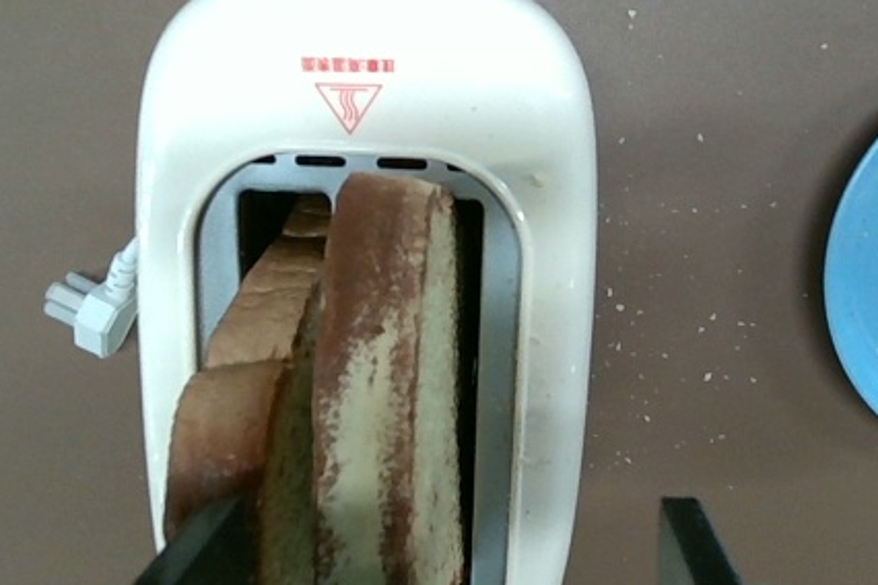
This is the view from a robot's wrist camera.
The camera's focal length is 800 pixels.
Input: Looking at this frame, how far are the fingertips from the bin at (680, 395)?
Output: I don't see the bin anywhere in the frame.
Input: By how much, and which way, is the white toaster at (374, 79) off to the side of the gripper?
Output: Something like 2.3 cm left.
